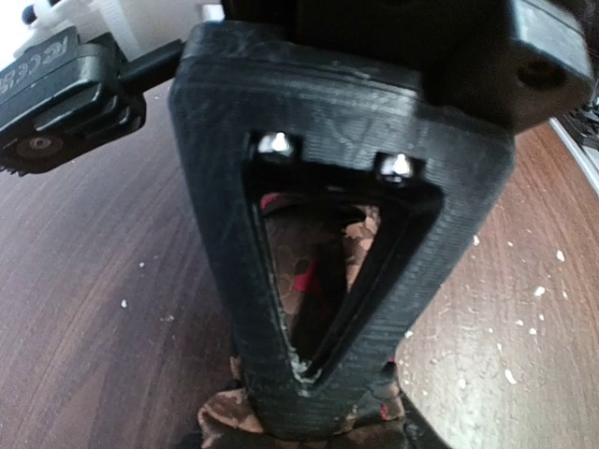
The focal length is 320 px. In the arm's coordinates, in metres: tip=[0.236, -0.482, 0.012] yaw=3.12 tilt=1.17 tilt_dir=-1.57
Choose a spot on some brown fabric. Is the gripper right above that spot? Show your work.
Brown fabric: pixel (229, 425)
Spot straight below the gripper: (310, 397)
Offset right in the image ≈ -0.018 m
Offset up in the image ≈ -0.014 m
Image right, in the arm's axes = (cos(yaw), sin(yaw)) = (cos(3.12), sin(3.12)) = (-1.000, 0.022)
Image up, in the arm's axes = (-sin(yaw), cos(yaw)) = (-0.022, -1.000)
Move = offset right * image right + offset up * image up = -0.018 * (-1.000, 0.022) + (-0.014) * (-0.022, -1.000) = (0.018, 0.014) m
New position = tip + move = (0.236, -0.482) + (0.018, 0.014) = (0.254, -0.468) m
Length of the move = sqrt(0.018^2 + 0.014^2) = 0.023 m
Lined up (within 0.02 m)? 0.023 >= 0.02, so no
